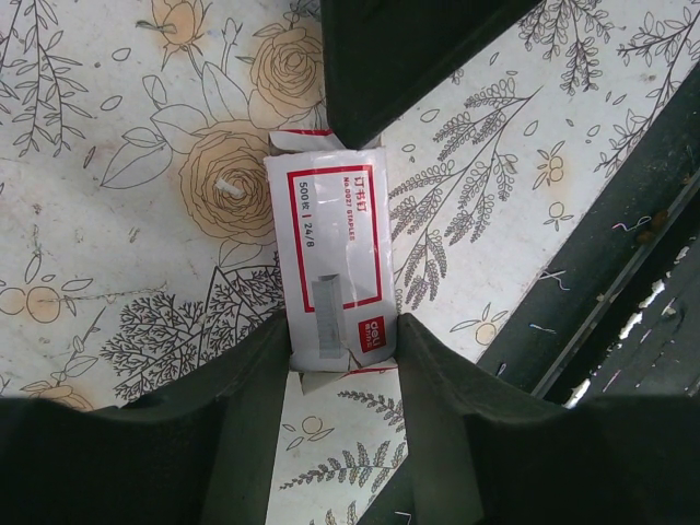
Question: Give me the depth of pixel (279, 314). Reply in plain English.
Answer: The range from the camera to pixel (279, 314) is 14.3cm.

Question: Compute the depth of pixel (529, 359) in camera coordinates. Reply in plain English.
Answer: From the lens, pixel (529, 359) is about 18.1cm away.

Question: depth of pixel (183, 166)
Reply in plain English.
Answer: Pixel (183, 166) appears at a camera distance of 14.1cm.

Question: Tell me how far it is between pixel (221, 259) and pixel (279, 314). Reply in plain English.
Answer: From pixel (221, 259) to pixel (279, 314) it is 2.8cm.

